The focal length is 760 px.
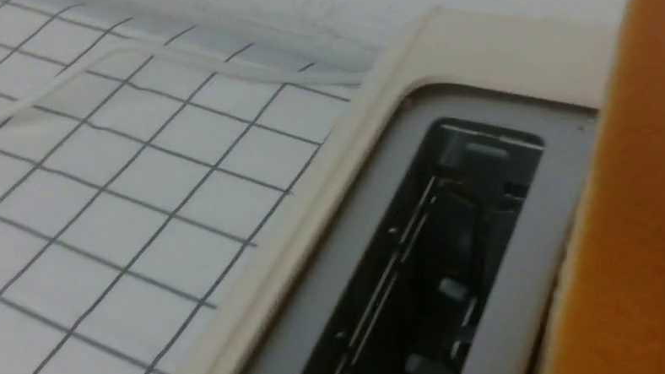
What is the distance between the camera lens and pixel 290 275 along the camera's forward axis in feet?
0.551

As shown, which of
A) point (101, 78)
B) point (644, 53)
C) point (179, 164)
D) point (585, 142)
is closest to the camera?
point (644, 53)

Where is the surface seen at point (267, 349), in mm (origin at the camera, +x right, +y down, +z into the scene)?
(-13, 34, 157)

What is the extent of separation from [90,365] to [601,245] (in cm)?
30.6

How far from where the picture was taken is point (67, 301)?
39.0 cm

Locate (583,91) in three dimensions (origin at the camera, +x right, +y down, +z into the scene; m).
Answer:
(0.066, -0.025, 0.204)

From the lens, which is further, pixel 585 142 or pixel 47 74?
pixel 47 74

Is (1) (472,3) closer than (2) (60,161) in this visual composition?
Yes

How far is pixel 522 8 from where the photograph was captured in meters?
0.405

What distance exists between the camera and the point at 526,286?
0.537 ft

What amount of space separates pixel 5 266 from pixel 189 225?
0.100 meters

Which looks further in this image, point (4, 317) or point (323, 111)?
point (323, 111)

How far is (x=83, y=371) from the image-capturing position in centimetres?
35.8

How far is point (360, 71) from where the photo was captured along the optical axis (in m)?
0.495

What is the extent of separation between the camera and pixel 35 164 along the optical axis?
18.51 inches

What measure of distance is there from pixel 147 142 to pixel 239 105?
6.1 centimetres

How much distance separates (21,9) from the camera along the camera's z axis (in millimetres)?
603

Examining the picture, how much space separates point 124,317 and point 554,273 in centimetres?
26.5

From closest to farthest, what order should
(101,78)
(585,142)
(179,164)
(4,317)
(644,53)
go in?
(644,53) < (585,142) < (4,317) < (179,164) < (101,78)

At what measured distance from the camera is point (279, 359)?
15.5 cm

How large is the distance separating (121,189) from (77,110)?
0.292 ft

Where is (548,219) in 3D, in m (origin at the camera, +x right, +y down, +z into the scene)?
(0.050, 0.007, 0.177)

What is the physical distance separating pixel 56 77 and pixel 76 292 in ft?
0.629
